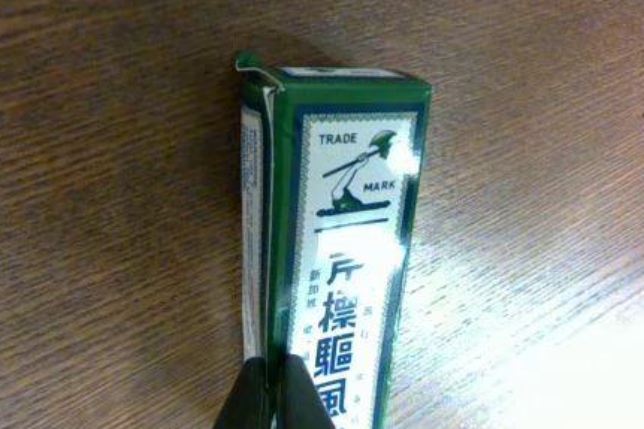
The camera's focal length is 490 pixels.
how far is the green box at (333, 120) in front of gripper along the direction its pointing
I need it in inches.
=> 0.3 in.
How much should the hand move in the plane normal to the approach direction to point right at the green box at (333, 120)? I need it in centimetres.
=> Right by 1.0 cm, then up by 5.0 cm.
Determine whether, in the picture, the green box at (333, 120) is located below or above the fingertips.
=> Above.
